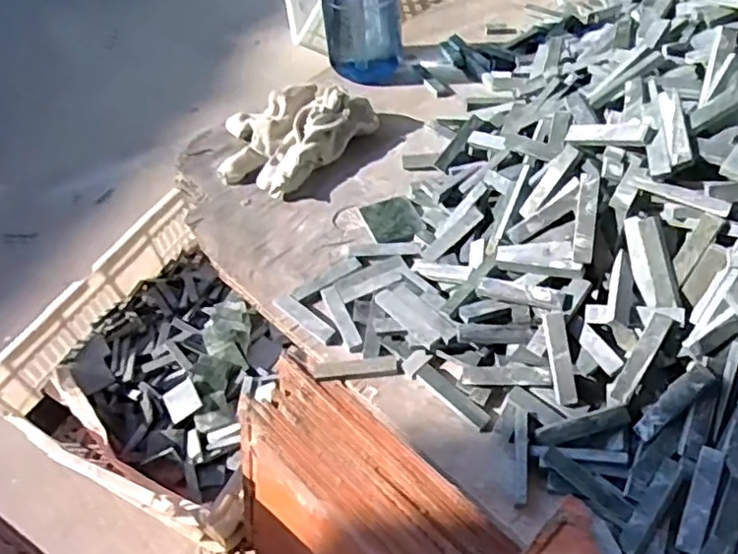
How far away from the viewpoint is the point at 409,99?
2.166 feet

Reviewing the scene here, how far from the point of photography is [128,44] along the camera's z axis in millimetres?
1665

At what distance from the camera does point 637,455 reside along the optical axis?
0.404 metres

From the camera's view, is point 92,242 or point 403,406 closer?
point 403,406

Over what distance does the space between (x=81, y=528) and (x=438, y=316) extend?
26.26 inches

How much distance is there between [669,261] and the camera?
16.15 inches

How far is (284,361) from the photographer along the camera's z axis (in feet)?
2.242

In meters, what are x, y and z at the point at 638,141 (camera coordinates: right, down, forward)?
(0.177, -0.089, 0.410)

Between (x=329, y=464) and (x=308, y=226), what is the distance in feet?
0.785

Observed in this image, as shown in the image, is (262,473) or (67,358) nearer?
(262,473)

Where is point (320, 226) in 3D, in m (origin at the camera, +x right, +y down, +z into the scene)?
(-0.042, -0.044, 0.557)

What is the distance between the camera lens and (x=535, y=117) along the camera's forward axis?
1.777ft

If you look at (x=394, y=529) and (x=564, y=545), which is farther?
(x=394, y=529)

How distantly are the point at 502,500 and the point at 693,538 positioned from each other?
114 mm

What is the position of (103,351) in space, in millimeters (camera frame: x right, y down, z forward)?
(-359, 102, 878)

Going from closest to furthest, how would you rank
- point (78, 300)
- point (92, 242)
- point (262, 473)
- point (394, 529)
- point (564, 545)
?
point (564, 545), point (394, 529), point (262, 473), point (78, 300), point (92, 242)

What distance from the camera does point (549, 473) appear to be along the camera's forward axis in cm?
41.8

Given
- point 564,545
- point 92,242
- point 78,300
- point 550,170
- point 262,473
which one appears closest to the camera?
point 564,545

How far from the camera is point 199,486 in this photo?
868 mm

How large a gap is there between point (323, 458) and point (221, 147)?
0.315 metres

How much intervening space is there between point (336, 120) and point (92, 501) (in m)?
0.607

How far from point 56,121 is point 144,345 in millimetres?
625

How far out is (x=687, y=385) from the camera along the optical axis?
38.1 cm
